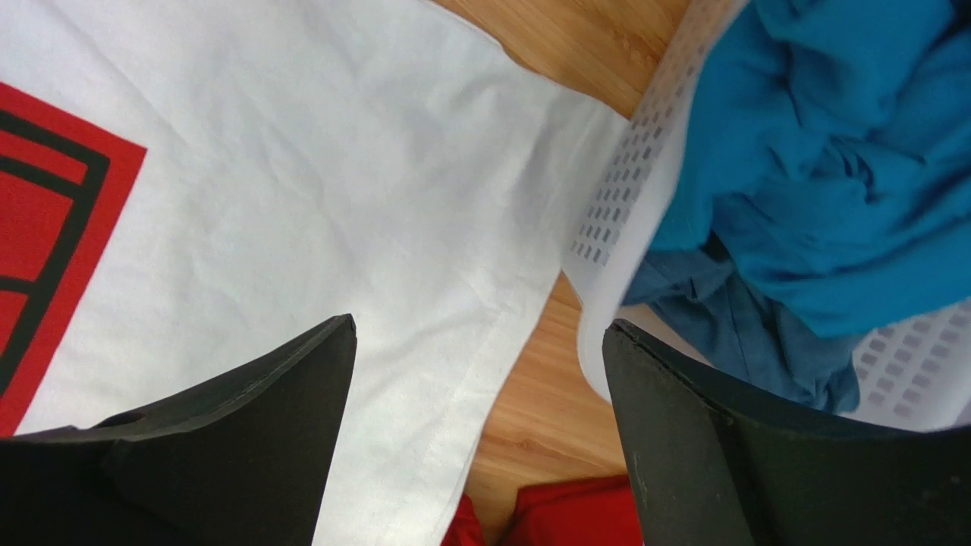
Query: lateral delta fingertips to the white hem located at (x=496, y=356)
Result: The arm's lateral step to align the jaws with the white hem located at (x=496, y=356) is 11 millimetres right.
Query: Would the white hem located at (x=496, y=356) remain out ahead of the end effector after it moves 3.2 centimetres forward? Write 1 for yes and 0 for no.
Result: 1
